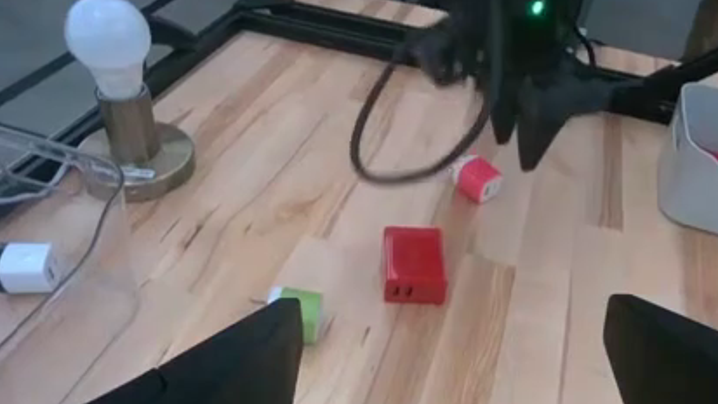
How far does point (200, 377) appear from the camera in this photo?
7.2cm

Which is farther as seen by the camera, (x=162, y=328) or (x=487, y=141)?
(x=487, y=141)

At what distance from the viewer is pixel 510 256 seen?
0.47 m

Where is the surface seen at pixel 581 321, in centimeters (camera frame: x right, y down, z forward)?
(17.4, 9.3, 42.2)

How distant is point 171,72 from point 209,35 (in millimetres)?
92

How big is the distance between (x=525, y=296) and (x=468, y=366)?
0.09 meters

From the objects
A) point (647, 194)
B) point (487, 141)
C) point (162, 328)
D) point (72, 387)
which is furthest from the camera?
point (487, 141)

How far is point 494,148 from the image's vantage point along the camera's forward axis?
59.8cm

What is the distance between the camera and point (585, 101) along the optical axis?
14.86 inches

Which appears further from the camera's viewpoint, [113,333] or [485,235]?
[485,235]

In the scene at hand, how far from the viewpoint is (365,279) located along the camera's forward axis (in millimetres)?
449

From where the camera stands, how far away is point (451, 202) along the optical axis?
527 mm

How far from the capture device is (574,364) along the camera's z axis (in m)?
0.39

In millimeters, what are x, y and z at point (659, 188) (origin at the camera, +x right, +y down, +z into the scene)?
(306, -14, 547)

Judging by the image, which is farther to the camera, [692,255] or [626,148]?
[626,148]

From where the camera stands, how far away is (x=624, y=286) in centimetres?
45.1

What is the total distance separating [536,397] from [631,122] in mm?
424

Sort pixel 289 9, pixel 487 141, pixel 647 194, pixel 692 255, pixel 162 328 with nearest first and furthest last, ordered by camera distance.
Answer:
pixel 162 328 < pixel 692 255 < pixel 647 194 < pixel 487 141 < pixel 289 9

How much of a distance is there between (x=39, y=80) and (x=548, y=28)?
2486 mm

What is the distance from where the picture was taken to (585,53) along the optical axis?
30.10 inches

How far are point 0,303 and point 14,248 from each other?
4.4cm

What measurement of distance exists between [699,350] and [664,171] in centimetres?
53.2

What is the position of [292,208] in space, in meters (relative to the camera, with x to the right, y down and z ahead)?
(-0.058, 0.006, 0.511)
